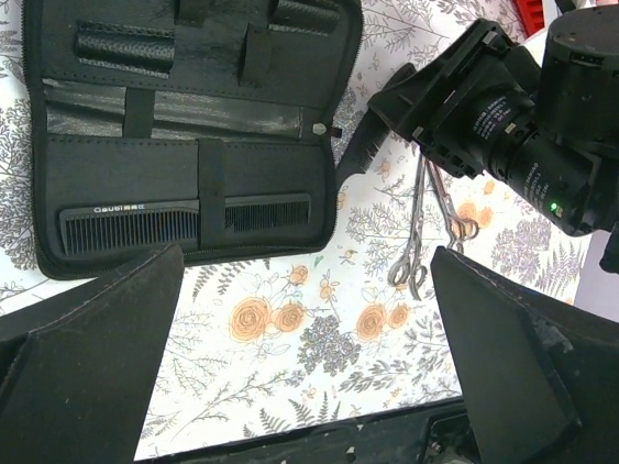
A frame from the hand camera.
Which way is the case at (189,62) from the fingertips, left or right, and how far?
left: 7.9 cm
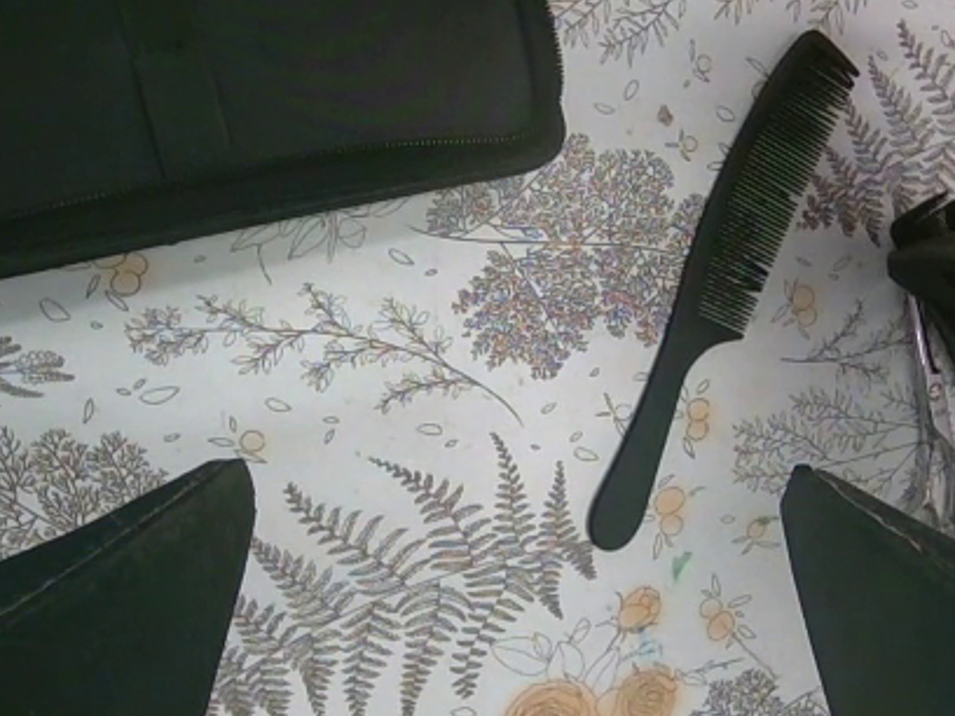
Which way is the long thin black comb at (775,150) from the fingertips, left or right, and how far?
right: 9.2 cm
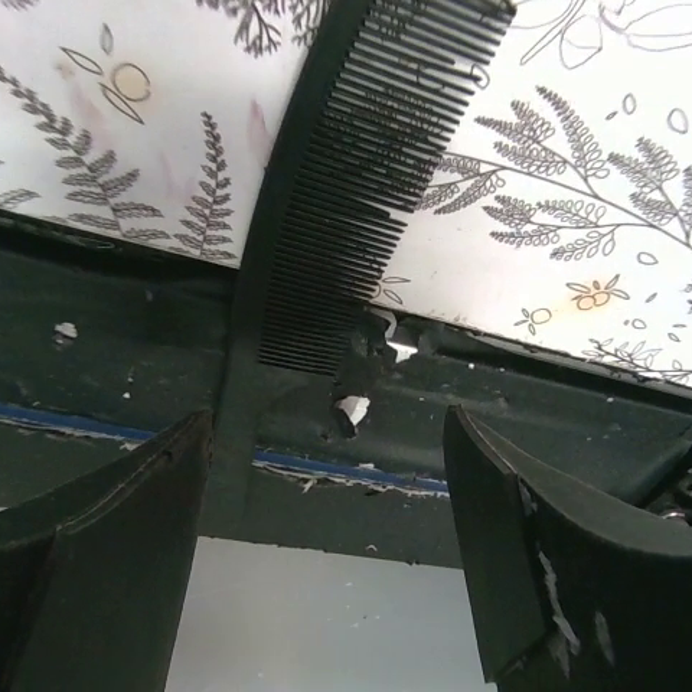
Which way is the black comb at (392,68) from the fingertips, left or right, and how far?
right: 1.3 cm
